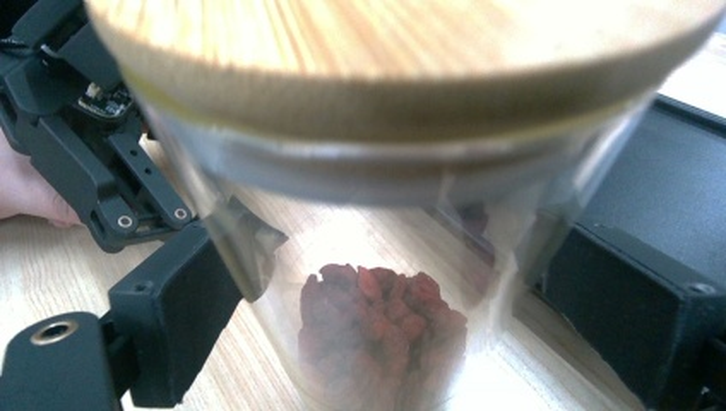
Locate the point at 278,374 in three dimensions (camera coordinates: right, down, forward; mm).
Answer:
(-36, 72, 159)

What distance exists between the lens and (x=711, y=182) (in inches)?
8.29

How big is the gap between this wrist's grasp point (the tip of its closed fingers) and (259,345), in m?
0.097

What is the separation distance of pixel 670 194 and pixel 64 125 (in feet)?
0.963

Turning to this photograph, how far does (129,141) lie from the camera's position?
16.1cm

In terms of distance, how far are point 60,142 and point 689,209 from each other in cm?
29.5

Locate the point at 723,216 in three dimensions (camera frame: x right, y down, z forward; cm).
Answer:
(18.9, 0.6, 19.3)

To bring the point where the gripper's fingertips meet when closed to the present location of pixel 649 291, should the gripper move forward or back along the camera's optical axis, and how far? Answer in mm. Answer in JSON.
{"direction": "back", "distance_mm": 49}

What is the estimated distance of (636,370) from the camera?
67 mm

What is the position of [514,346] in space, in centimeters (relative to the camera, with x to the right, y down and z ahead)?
(6.7, 6.3, 16.3)

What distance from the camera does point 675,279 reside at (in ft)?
0.202

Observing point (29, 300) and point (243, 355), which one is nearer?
point (243, 355)

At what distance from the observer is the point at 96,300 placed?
0.608 ft

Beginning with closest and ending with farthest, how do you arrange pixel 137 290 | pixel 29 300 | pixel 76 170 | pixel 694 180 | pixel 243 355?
pixel 137 290 < pixel 76 170 < pixel 243 355 < pixel 29 300 < pixel 694 180

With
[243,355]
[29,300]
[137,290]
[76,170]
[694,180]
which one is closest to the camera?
[137,290]

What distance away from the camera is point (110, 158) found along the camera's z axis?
0.519 feet

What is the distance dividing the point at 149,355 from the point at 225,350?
4.44 inches

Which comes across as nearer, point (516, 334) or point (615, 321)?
point (615, 321)

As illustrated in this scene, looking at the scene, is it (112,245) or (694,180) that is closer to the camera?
(112,245)

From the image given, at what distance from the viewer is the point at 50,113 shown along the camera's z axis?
139 mm

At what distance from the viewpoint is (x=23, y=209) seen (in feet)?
0.565

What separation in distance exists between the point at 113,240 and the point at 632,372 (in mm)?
166

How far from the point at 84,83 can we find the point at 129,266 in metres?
0.097

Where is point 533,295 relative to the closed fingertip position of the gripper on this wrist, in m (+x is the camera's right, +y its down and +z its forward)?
(0.073, 0.037, 0.066)

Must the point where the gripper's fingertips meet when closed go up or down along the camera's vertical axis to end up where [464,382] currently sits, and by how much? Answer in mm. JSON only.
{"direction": "down", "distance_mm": 67}

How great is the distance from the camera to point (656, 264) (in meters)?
0.066

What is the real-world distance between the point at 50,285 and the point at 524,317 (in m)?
0.239
